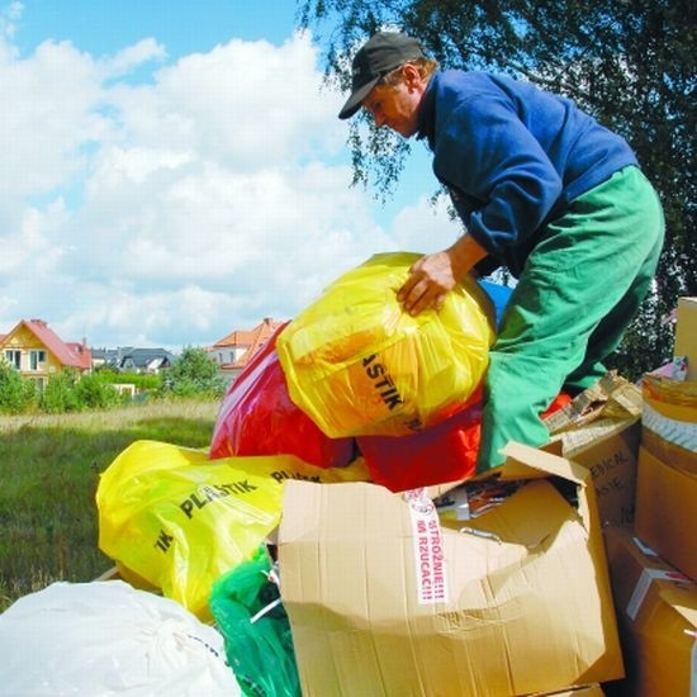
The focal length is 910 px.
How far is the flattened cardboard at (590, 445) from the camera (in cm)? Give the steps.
Opposite edges: (614, 371), (605, 523)
True size ≈ 35.4 cm
Apparent size = √((614 − 605)² + (523 − 371)²) = 152 px
Depth = focal length × true size / apparent size = 910 × 35.4 / 152 = 211.9 cm
